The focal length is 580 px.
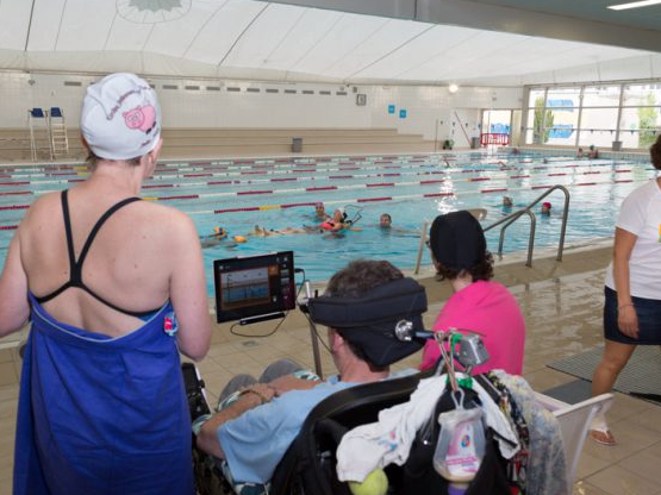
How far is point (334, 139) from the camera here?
24.7 metres

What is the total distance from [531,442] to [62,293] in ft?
3.58

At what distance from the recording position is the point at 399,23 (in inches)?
619

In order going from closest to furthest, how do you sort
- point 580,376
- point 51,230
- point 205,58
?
1. point 51,230
2. point 580,376
3. point 205,58

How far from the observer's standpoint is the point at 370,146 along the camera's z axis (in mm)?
25431

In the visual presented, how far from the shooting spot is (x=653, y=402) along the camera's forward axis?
353 cm

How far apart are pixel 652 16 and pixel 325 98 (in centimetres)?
1629

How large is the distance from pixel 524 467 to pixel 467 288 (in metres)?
0.82

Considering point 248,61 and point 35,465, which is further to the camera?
point 248,61

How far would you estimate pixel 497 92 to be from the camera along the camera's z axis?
28.9 metres

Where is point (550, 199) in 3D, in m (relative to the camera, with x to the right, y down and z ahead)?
(5.09, -1.11, 13.55)

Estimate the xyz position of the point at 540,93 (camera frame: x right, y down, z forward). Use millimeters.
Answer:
(10146, -7469, 28461)

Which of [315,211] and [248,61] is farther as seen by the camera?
[248,61]

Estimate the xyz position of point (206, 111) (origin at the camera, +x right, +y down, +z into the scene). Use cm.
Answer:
(-464, -511, 2176)

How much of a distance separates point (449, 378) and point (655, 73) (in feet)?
83.4

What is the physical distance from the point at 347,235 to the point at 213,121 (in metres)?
13.6

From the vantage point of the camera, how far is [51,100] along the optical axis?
18.9 m

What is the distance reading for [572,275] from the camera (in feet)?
20.9

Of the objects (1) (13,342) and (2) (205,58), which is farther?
(2) (205,58)

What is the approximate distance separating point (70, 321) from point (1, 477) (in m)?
1.81

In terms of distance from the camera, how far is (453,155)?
80.6 feet

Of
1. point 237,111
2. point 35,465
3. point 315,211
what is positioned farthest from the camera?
point 237,111

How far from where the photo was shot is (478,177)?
16690 millimetres
